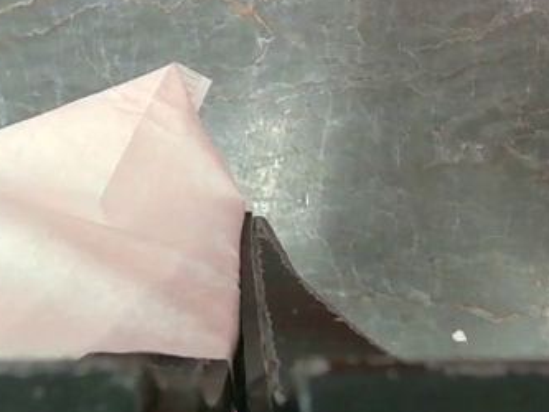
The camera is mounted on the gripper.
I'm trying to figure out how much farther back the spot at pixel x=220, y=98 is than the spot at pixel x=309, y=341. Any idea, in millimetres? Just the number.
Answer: 330
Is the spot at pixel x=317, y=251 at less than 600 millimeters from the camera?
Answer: yes
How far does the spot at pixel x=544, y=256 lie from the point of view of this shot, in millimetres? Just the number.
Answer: 375
